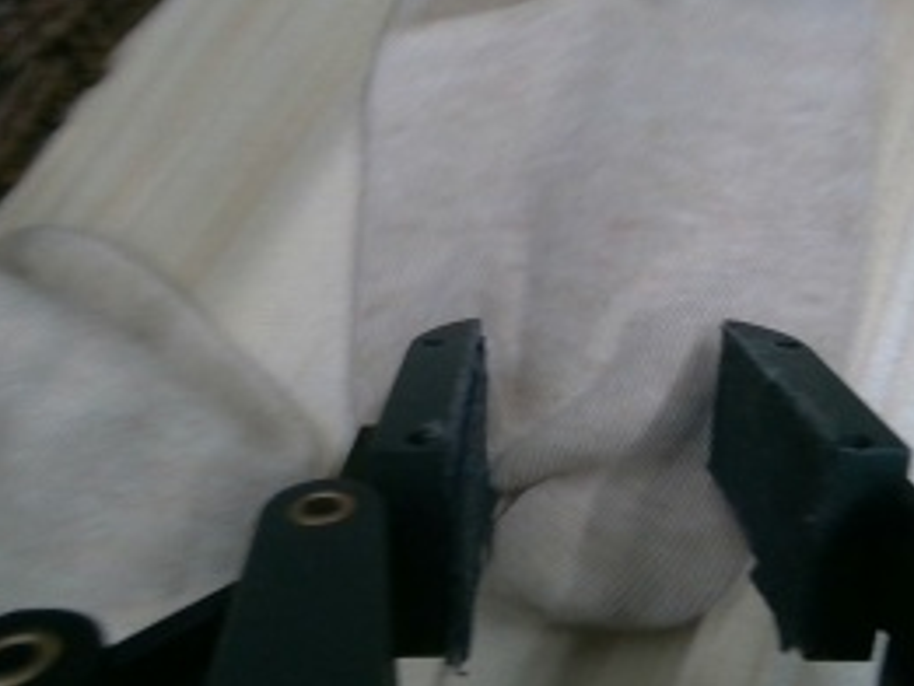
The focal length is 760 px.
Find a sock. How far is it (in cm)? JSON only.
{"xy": [621, 117], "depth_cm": 12.2}
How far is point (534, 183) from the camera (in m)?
0.118
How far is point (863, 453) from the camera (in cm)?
6.8
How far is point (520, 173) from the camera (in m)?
0.120
